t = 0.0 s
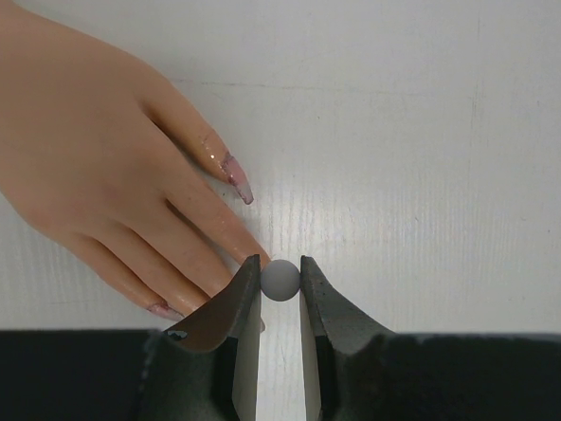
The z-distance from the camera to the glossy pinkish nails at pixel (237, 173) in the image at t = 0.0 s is 18 centimeters.
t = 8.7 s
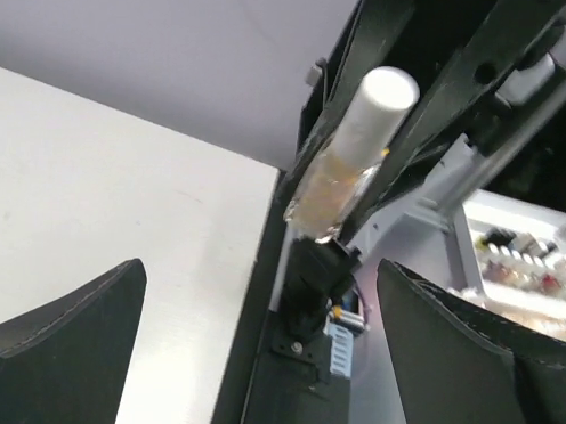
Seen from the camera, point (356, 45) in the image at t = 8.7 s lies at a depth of 18 centimeters.
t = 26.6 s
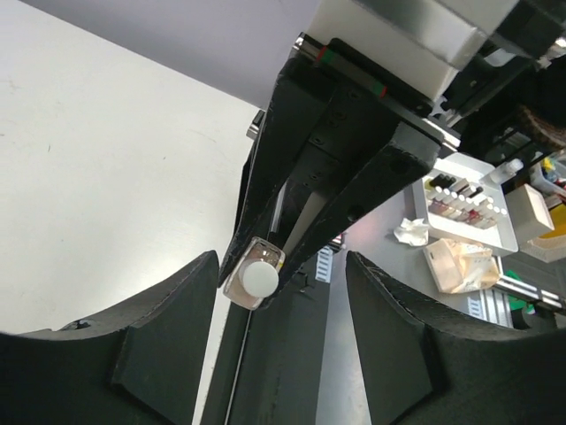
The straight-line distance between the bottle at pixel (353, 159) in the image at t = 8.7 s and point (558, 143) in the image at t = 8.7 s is 207 centimeters.
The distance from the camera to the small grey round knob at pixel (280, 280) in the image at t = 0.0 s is 13 centimeters.
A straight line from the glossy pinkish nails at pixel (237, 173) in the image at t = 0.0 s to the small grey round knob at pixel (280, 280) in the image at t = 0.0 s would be 7 centimeters long.
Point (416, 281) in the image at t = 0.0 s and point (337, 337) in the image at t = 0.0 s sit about 17 centimeters from each other.
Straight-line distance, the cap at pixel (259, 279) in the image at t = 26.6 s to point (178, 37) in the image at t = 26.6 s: 72 centimeters.
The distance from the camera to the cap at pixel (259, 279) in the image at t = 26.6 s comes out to 15 centimeters.
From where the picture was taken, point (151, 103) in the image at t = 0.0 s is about 16 centimeters away.
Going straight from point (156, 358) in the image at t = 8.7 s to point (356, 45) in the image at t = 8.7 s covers 47 centimeters.
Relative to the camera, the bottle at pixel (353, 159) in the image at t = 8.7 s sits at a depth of 15 centimeters.
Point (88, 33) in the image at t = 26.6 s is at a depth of 68 centimeters.
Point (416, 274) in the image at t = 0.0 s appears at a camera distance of 23 centimeters.
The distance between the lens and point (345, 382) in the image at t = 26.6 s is 56 centimeters.
